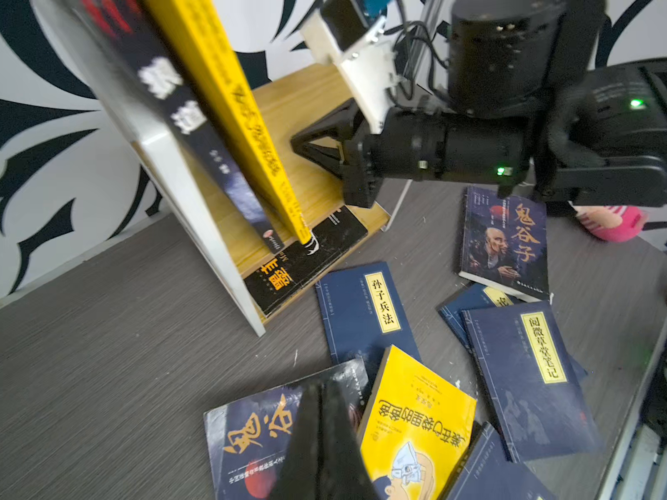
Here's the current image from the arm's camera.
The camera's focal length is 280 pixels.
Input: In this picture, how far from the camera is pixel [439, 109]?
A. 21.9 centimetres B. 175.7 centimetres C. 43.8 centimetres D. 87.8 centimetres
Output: A.
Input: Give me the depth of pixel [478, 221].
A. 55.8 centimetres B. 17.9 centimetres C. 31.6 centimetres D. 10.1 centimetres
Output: A.
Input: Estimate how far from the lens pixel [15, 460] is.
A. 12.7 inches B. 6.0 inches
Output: A.
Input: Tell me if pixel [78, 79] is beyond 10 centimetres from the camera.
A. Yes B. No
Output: A.
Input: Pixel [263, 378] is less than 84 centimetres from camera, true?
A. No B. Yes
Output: B.
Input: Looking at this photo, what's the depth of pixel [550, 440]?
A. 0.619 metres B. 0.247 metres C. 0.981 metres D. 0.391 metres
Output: D.
